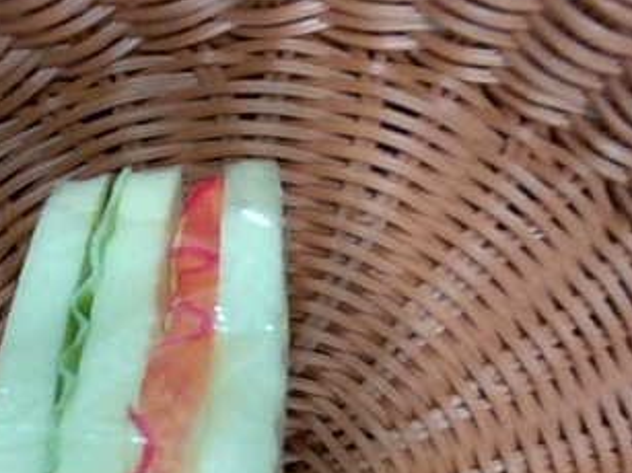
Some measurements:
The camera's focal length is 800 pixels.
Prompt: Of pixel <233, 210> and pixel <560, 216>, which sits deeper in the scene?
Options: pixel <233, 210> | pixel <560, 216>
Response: pixel <560, 216>

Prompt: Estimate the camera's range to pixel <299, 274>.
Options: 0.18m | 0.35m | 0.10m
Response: 0.18m

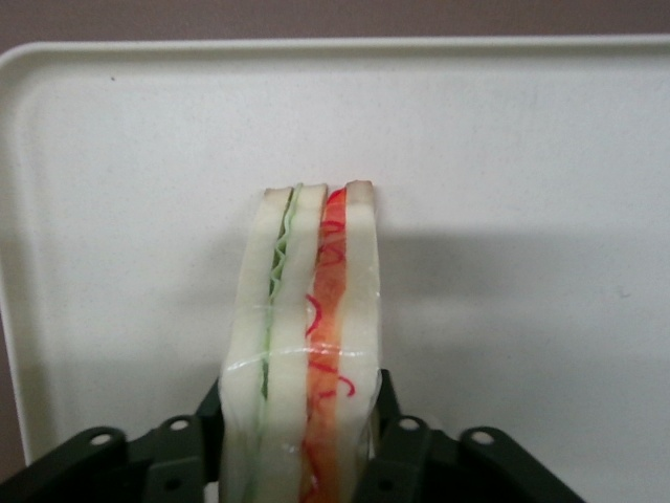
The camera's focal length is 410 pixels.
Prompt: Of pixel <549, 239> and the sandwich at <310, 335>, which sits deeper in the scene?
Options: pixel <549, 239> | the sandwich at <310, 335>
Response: pixel <549, 239>

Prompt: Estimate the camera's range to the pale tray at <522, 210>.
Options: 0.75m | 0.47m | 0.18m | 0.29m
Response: 0.18m

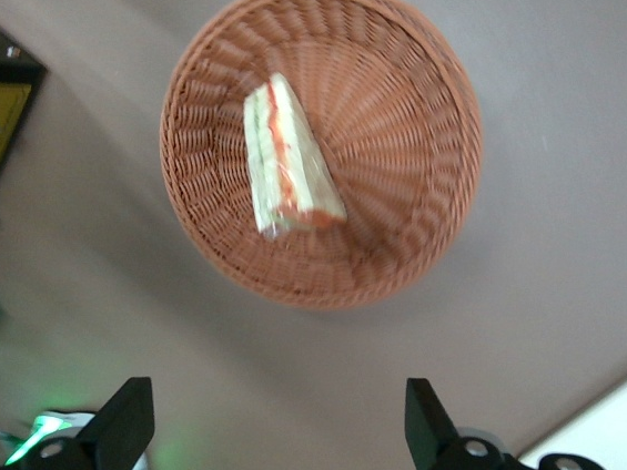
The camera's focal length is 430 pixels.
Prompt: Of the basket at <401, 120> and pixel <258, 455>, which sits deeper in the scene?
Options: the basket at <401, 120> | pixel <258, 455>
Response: pixel <258, 455>

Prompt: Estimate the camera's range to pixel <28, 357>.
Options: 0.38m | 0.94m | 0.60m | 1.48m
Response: 0.60m

